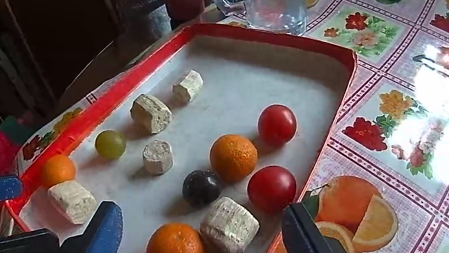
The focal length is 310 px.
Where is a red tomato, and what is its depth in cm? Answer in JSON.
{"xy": [272, 188], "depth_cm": 19.2}
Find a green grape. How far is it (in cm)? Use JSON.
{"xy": [111, 144], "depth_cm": 26.3}
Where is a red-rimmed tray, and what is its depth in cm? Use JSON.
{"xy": [249, 71], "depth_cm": 33.1}
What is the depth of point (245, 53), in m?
0.35
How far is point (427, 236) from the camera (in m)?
0.16
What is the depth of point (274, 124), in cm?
23.8
